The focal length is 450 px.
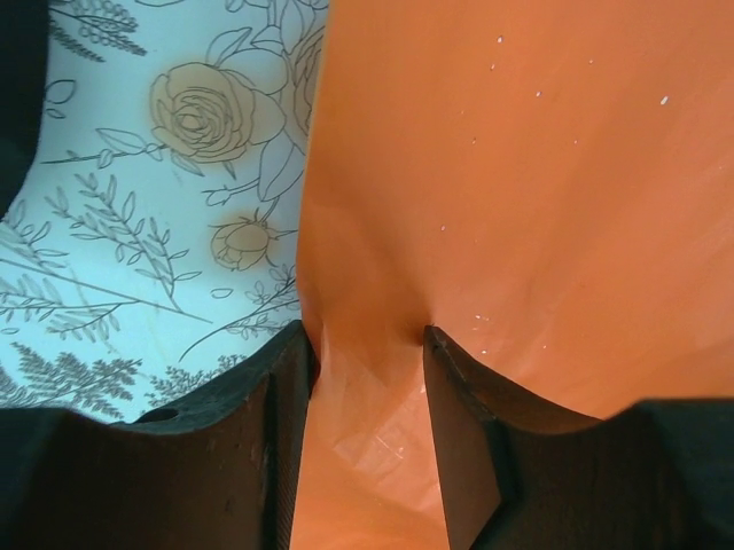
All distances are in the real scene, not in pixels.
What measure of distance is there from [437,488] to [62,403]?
0.533ft

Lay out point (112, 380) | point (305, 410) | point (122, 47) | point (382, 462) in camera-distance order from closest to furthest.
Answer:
point (122, 47) → point (305, 410) → point (112, 380) → point (382, 462)

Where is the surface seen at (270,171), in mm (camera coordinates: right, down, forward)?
(-27, -30, 129)

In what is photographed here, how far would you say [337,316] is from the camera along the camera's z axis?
0.502ft

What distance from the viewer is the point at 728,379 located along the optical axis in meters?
0.195

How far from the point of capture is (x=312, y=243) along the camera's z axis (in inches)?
5.56

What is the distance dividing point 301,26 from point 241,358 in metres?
0.113

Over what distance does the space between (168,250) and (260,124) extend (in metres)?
0.050

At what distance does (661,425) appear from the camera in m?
0.035

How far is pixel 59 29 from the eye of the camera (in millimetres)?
104

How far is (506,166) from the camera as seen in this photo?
13.4 centimetres

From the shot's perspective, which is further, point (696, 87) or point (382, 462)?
point (382, 462)

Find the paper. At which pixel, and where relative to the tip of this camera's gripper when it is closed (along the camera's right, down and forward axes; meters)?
[516,172], offset (0.045, -0.050, -0.014)

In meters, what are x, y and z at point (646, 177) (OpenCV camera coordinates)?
(0.090, -0.031, 0.141)

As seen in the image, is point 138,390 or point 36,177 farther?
point 138,390

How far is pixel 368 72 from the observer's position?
0.381ft

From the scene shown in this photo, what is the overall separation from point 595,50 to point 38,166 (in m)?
0.153

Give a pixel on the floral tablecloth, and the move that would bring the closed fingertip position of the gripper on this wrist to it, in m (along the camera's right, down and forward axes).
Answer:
(115, 229), offset (-0.075, -0.033, -0.016)

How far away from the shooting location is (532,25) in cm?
11.4
